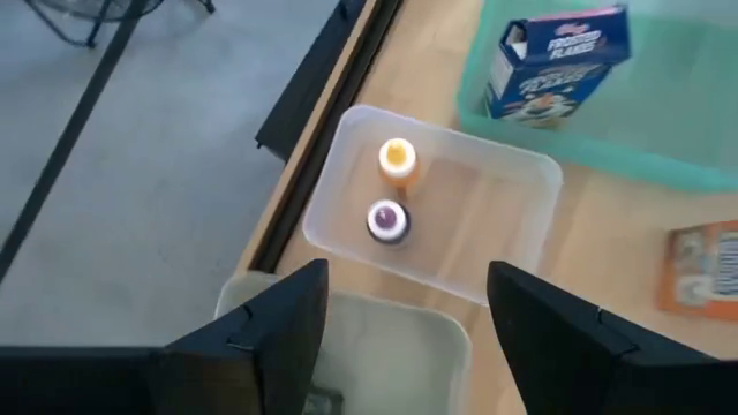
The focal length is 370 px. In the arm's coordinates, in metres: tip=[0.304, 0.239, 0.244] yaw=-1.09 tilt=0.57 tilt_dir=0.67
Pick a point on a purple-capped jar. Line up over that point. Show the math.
Purple-capped jar: pixel (386, 220)
Spot straight below the gripper: (417, 285)
Offset right in the image ≈ -0.019 m
Offset up in the image ≈ 0.044 m
Image right, in the arm's axes = (cos(yaw), sin(yaw)) = (cos(-1.09), sin(-1.09)) = (0.462, -0.887)
Image up, in the arm's axes = (-sin(yaw), cos(yaw)) = (0.887, 0.462)
Move = offset right × image right + offset up × image up = -0.019 × (0.462, -0.887) + 0.044 × (0.887, 0.462) = (0.030, 0.037) m
Goal = tip + move = (0.304, 0.239) + (0.030, 0.037) = (0.334, 0.276) m
Length of the move = √(0.030² + 0.037²) = 0.048 m
Lined up before the move (within 0.02 m)? 0.048 ≥ 0.02, so no
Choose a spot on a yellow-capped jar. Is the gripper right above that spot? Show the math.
Yellow-capped jar: pixel (397, 158)
Spot straight below the gripper: (417, 285)
Offset right in the image ≈ -0.011 m
Offset up in the image ≈ 0.088 m
Image right, in the arm's axes = (cos(yaw), sin(yaw)) = (cos(-1.09), sin(-1.09)) = (0.462, -0.887)
Image up, in the arm's axes = (-sin(yaw), cos(yaw)) = (0.887, 0.462)
Move = offset right × image right + offset up × image up = -0.011 × (0.462, -0.887) + 0.088 × (0.887, 0.462) = (0.073, 0.050) m
Goal = tip + move = (0.304, 0.239) + (0.073, 0.050) = (0.377, 0.289) m
Length of the move = √(0.073² + 0.050²) = 0.088 m
Lined up (within 0.02 m)? 0.088 ≥ 0.02, so no
